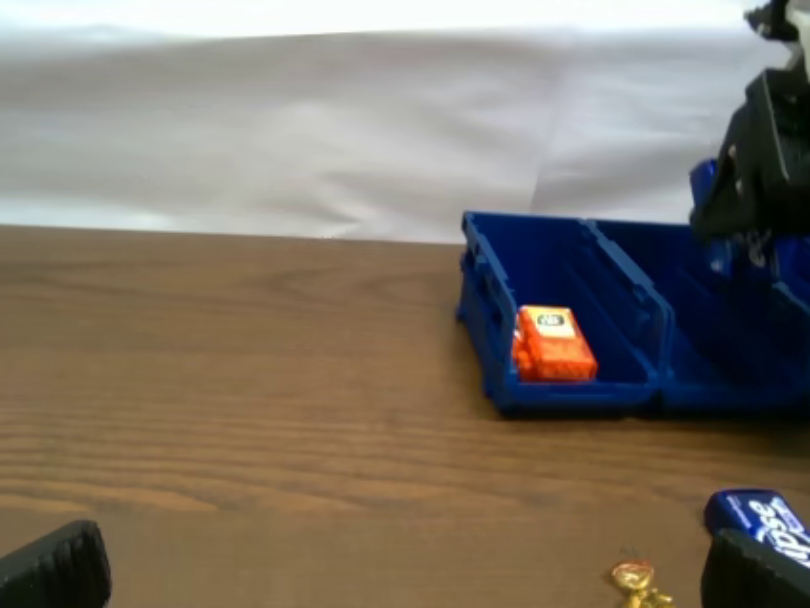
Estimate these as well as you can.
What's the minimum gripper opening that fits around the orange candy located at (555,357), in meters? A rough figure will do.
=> Something like 0.04 meters.
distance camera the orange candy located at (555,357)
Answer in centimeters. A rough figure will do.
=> Around 38 centimeters.
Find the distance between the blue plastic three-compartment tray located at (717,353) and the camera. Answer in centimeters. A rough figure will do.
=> Depth: 46 centimeters.
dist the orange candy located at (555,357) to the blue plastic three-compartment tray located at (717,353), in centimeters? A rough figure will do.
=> Around 16 centimeters, point to point.
